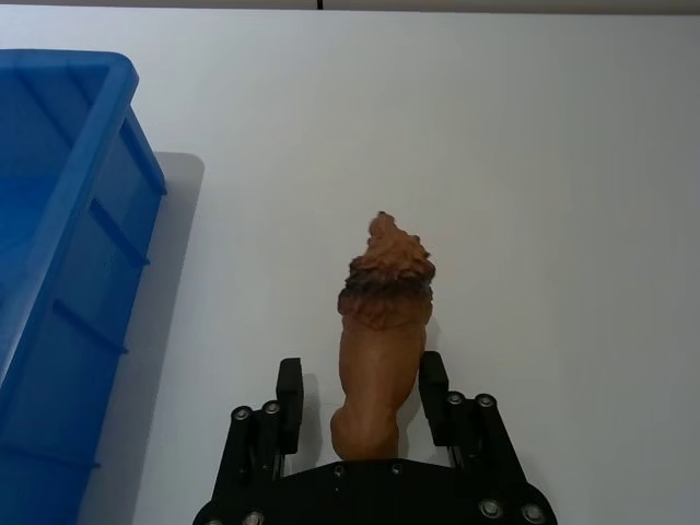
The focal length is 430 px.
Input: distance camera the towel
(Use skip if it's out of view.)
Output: skip
Input: Give a pixel on the box, and its distance along the optical axis in cm. (Use skip if it's out of view.)
Output: 67,275, 15.3 centimeters
Input: Locate the lion doll and estimate the distance from the camera (cm). (Use skip if it's out of view.)
Output: 381,349, 14.3 centimeters
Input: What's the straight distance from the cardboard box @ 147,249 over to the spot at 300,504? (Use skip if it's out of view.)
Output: skip
